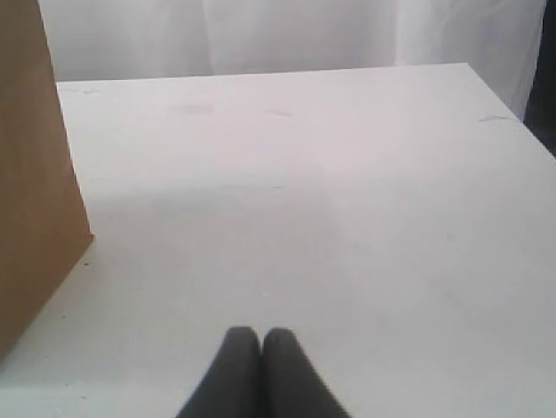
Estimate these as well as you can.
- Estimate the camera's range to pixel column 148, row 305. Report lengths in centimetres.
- 38.1 centimetres.
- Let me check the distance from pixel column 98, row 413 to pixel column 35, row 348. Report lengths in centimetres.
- 6.9 centimetres.
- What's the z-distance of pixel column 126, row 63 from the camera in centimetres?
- 81.2 centimetres.
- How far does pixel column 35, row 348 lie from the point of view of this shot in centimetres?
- 35.1 centimetres.
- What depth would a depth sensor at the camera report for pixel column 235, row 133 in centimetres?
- 59.6 centimetres.
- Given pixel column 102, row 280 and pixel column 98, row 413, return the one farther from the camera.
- Pixel column 102, row 280.
